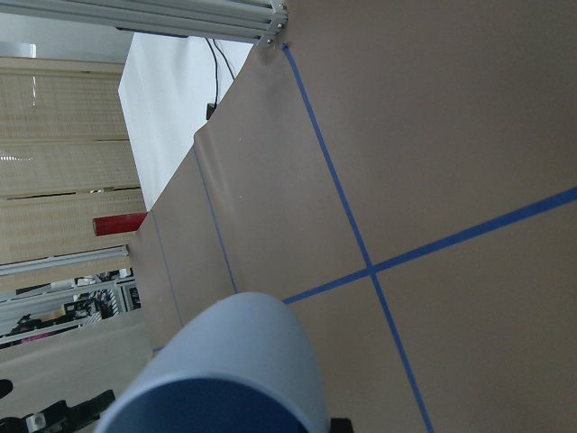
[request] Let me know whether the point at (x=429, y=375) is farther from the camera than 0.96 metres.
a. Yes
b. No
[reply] b
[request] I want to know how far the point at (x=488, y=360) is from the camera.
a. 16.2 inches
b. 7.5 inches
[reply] a
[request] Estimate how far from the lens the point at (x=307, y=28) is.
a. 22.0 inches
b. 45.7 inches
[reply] a
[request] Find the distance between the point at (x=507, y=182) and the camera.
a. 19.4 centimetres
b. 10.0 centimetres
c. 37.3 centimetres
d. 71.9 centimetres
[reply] c
